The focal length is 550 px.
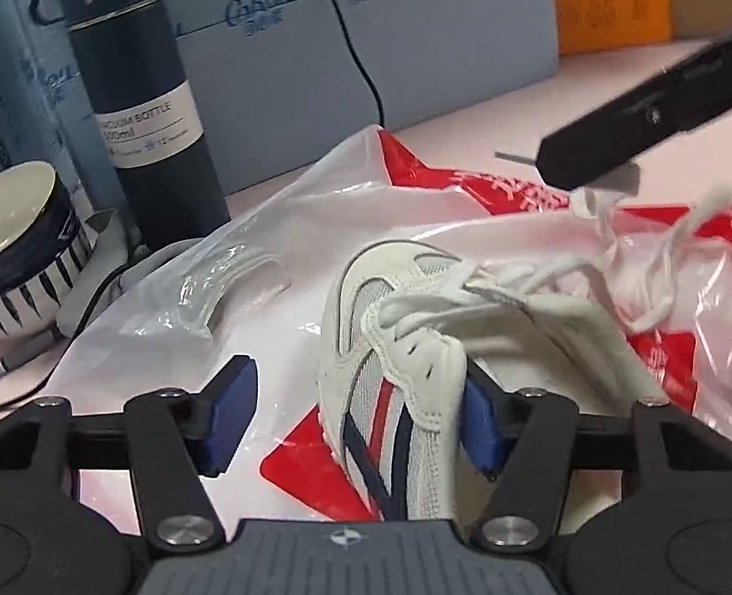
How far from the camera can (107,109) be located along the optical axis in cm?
30.4

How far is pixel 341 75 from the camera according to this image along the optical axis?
435 mm

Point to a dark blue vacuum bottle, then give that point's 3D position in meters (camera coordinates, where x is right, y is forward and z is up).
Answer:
[138, 87], at (-0.139, 0.299, 0.126)

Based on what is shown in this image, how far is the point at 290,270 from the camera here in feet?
1.079

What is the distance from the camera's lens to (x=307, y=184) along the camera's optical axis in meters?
0.334

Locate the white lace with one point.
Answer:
(662,287)

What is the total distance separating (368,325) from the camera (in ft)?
0.625

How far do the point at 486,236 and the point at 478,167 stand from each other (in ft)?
0.373

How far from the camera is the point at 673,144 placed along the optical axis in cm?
38.8

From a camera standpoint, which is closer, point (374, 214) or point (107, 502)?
point (107, 502)

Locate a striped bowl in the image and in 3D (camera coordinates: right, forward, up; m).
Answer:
(7, 258), at (-0.222, 0.292, 0.019)

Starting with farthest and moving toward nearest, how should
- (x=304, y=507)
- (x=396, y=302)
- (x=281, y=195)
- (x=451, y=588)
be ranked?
(x=281, y=195) > (x=304, y=507) > (x=396, y=302) > (x=451, y=588)

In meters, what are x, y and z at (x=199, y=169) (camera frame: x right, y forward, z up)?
(-0.112, 0.353, 0.085)

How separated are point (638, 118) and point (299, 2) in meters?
0.341

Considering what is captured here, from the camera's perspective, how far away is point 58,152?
1.661ft

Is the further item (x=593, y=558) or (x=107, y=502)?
(x=107, y=502)

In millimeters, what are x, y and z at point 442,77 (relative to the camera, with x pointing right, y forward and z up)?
(72, 478, 201)

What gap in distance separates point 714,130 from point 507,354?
37.2 cm

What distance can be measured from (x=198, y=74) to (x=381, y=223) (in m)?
0.188

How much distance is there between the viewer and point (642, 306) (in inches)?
10.23

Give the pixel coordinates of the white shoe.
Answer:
[418,338]
